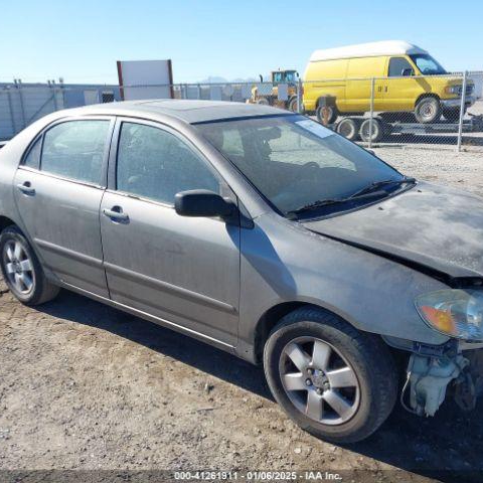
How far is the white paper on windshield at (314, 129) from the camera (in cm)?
400.0
